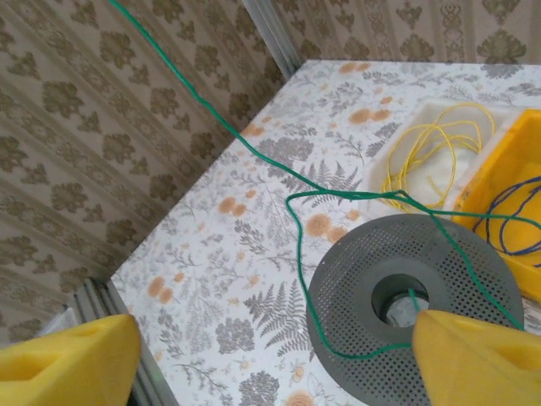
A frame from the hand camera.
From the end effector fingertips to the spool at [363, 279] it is 28.2 cm.
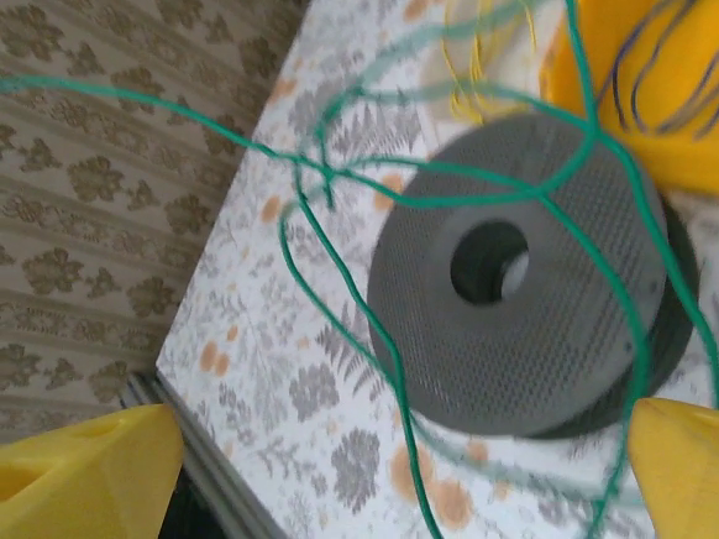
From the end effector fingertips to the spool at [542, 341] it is 17.3 cm.
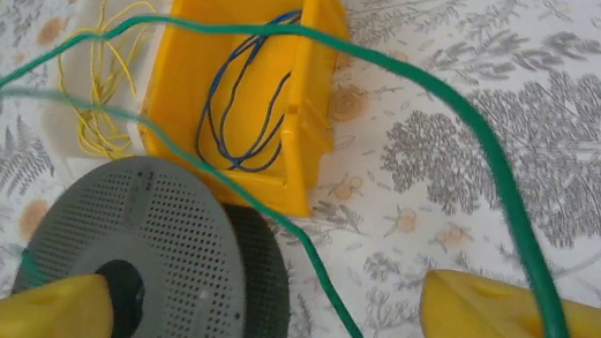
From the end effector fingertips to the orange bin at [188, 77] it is 27.7 cm.
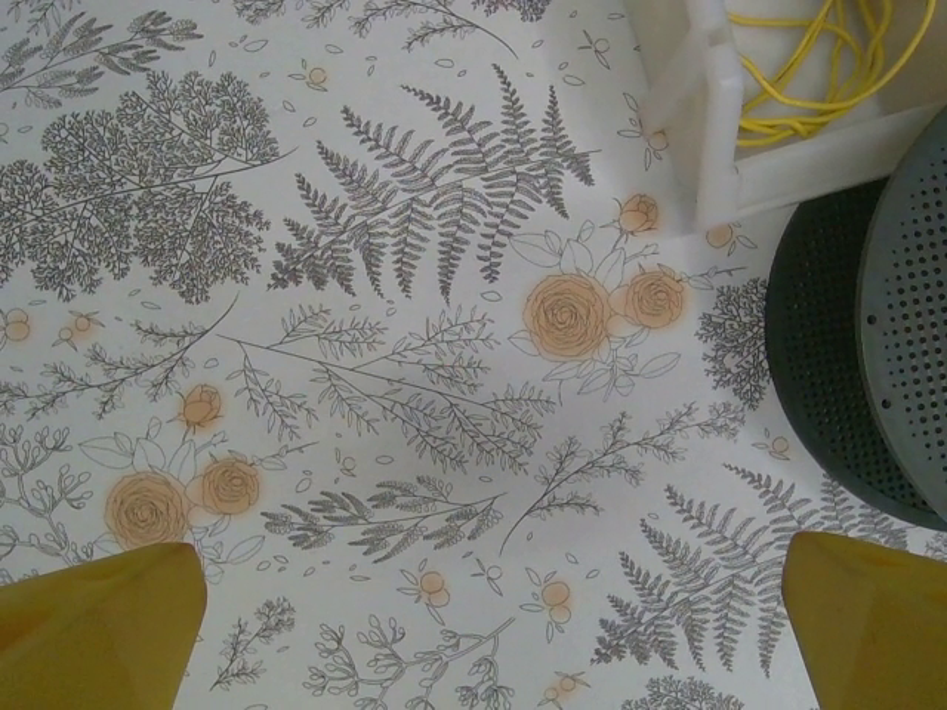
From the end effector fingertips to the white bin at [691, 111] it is 21.1 cm.
